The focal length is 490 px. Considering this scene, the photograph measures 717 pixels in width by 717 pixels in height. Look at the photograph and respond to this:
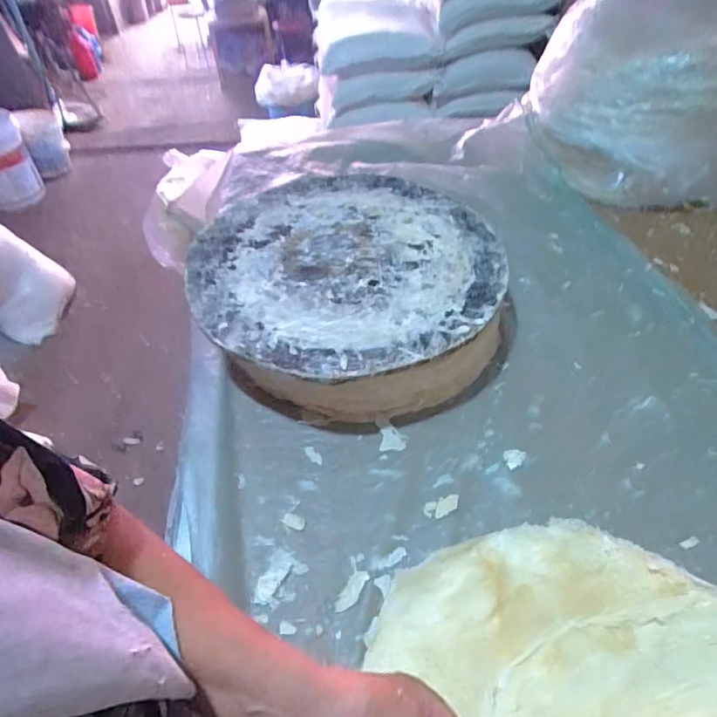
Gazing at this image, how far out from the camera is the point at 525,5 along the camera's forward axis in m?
1.667

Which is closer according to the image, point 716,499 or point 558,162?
point 716,499

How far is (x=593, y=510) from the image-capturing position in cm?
50.4

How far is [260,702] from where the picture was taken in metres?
0.298

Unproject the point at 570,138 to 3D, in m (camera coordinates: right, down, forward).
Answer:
(0.392, -0.406, 0.897)

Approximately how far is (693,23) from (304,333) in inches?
31.01

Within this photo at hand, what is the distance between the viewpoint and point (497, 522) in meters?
0.488

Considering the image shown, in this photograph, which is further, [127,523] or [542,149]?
[542,149]

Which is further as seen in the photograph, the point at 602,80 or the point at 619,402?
the point at 602,80

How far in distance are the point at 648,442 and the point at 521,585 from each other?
242 mm

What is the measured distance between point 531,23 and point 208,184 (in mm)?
1405

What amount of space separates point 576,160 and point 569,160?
1.3 centimetres

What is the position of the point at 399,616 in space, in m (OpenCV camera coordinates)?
(0.036, 0.227, 0.428)

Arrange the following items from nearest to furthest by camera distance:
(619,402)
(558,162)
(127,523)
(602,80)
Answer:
(127,523)
(619,402)
(602,80)
(558,162)

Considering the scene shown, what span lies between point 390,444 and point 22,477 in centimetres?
38.3

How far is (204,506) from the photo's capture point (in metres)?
0.516

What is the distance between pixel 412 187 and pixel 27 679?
2.359 feet

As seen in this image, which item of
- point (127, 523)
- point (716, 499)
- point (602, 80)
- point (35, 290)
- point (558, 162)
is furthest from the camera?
point (35, 290)

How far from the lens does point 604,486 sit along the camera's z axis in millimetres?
521

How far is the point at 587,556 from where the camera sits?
1.496ft

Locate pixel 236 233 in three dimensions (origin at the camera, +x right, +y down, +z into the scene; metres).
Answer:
(-0.169, -0.174, 0.675)

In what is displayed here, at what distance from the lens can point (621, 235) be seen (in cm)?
83.6

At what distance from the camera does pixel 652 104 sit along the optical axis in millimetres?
799
